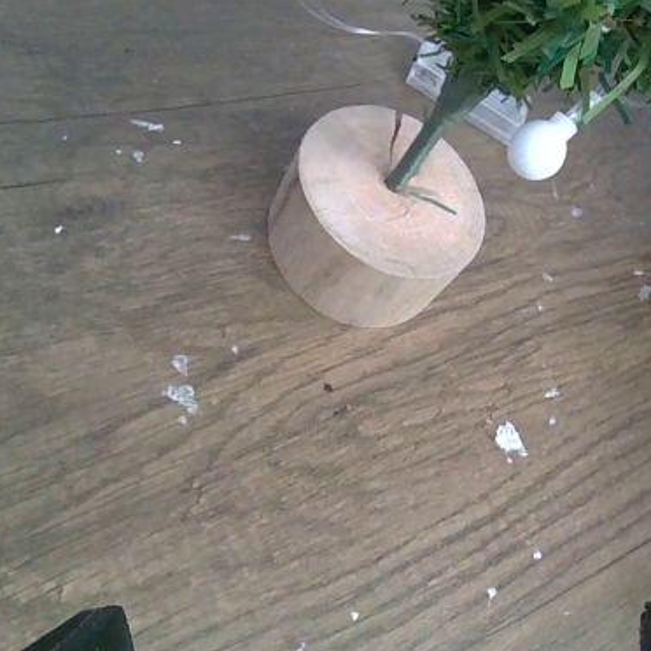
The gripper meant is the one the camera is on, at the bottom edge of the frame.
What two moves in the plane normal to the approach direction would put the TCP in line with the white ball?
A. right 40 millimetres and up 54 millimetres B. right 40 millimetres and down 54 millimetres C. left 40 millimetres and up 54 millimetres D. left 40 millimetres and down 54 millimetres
A.
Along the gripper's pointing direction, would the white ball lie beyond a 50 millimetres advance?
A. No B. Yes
B.
